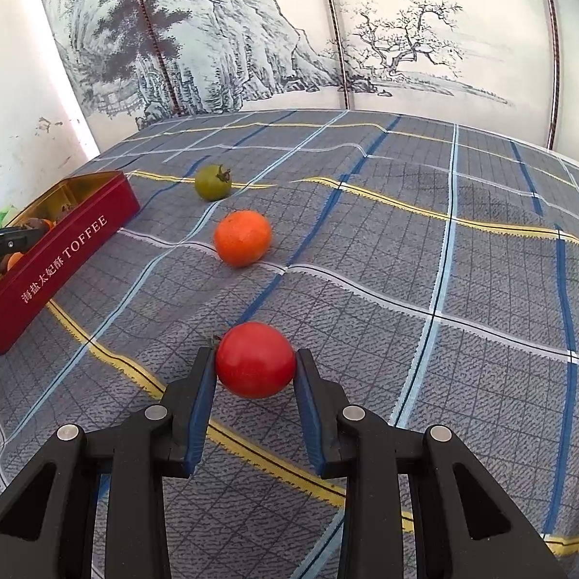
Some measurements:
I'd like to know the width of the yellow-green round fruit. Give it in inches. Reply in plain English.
Around 1.5 inches, I'd say.
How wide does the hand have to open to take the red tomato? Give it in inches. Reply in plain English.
My estimate is 1.2 inches.
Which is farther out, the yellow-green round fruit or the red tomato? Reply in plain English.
It would be the yellow-green round fruit.
